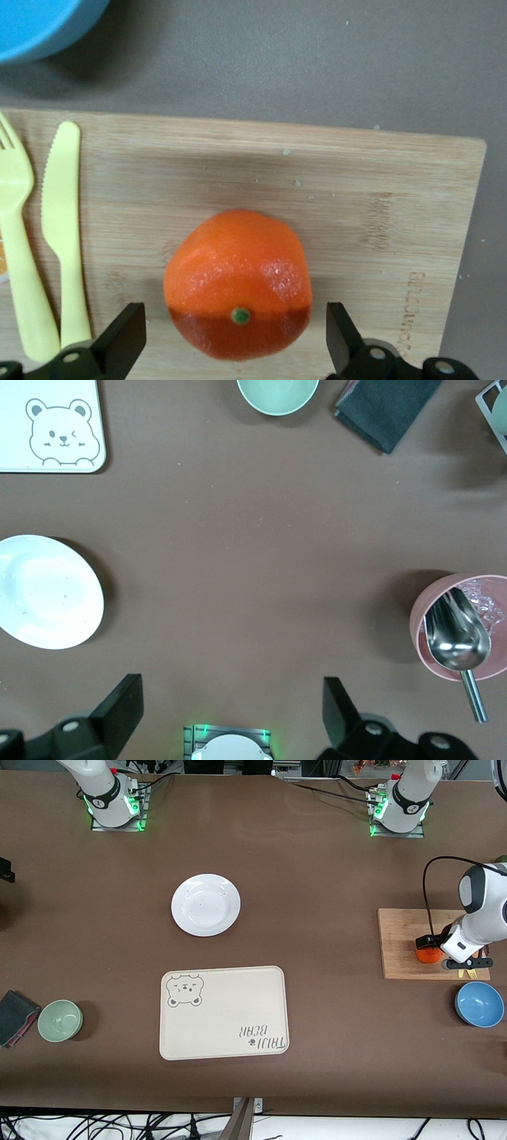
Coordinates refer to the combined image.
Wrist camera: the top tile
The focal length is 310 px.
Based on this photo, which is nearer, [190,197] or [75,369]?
[75,369]

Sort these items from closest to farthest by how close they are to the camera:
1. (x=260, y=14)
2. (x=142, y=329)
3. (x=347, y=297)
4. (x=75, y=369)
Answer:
(x=75, y=369) < (x=142, y=329) < (x=260, y=14) < (x=347, y=297)

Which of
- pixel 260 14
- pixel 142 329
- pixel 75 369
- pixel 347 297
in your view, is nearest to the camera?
pixel 75 369

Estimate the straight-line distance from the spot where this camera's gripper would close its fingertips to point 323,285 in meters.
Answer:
0.059

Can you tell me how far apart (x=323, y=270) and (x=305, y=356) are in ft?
0.209

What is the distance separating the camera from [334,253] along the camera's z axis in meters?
0.186

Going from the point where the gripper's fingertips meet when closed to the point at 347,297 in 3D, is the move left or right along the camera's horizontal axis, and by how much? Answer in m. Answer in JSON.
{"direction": "right", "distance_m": 0.068}

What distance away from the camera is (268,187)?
0.580 ft

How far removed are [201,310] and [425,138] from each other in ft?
0.492

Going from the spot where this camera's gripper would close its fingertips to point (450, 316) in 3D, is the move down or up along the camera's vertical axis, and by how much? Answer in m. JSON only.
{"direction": "down", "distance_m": 0.024}

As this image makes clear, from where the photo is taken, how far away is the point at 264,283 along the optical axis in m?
0.130

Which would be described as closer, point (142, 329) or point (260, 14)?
point (142, 329)

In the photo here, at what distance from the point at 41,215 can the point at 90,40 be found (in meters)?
0.103

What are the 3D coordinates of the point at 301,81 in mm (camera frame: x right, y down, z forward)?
(26, -65, 177)

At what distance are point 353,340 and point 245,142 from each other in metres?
0.109

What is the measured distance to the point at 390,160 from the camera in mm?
174

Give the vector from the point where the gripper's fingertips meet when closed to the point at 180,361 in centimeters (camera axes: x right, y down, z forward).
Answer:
(-4.0, 5.0, 3.8)

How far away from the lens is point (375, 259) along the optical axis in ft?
0.615

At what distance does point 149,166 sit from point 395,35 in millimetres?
158

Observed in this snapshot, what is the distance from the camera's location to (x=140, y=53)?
172 millimetres

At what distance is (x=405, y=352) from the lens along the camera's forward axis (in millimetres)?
204

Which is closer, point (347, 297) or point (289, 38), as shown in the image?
point (289, 38)

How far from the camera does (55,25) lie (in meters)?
0.118

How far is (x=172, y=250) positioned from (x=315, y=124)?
0.376ft

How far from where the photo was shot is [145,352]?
201 millimetres

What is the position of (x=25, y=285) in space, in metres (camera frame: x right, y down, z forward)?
(-0.137, 0.055, 0.181)

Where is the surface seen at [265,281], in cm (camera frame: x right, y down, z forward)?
(0.4, 3.7, 13.0)
